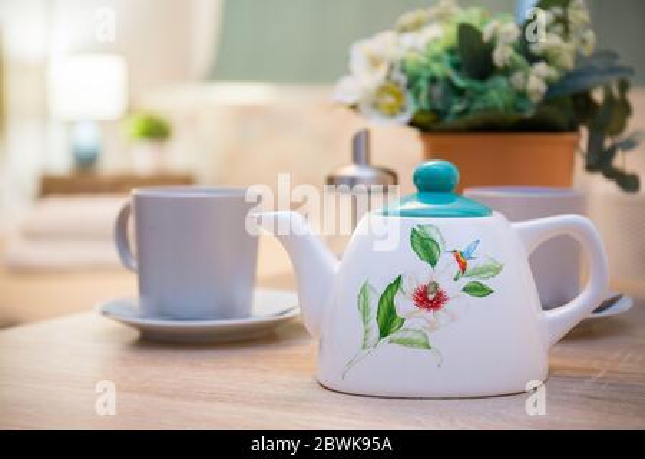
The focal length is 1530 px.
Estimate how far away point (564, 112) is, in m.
1.337
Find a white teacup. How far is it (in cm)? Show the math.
Pixel: (189, 251)
Endpoints: (136, 190), (245, 316)
Span in pixels = sqrt((245 - 136)^2 + (316 - 190)^2) = 167 px
True span: about 12.4 cm
Distance from the camera = focal length * true span / span in pixels = 1530 * 12.4 / 167 = 113.6 cm
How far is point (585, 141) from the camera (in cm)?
140.6
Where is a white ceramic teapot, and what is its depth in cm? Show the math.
Pixel: (435, 296)
Endpoints: (300, 296), (604, 293)
Span in pixels = sqrt((604 - 300)^2 + (296 - 293)^2) = 304 px
True span: about 19.0 cm
Distance from the camera = focal length * true span / span in pixels = 1530 * 19.0 / 304 = 95.6 cm
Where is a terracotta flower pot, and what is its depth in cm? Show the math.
Pixel: (506, 158)
Endpoints: (424, 151), (574, 162)
Span in pixels = sqrt((574 - 424)^2 + (162 - 151)^2) = 150 px
True span: about 13.0 cm
Distance from the camera = focal length * true span / span in pixels = 1530 * 13.0 / 150 = 132.6 cm
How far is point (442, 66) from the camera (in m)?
1.319
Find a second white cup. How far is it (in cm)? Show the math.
Pixel: (551, 253)
Endpoints: (516, 187), (575, 296)
Span in pixels = sqrt((575 - 516)^2 + (296 - 187)^2) = 124 px
True span: about 9.3 cm
Distance from the camera = focal length * true span / span in pixels = 1530 * 9.3 / 124 = 114.8 cm
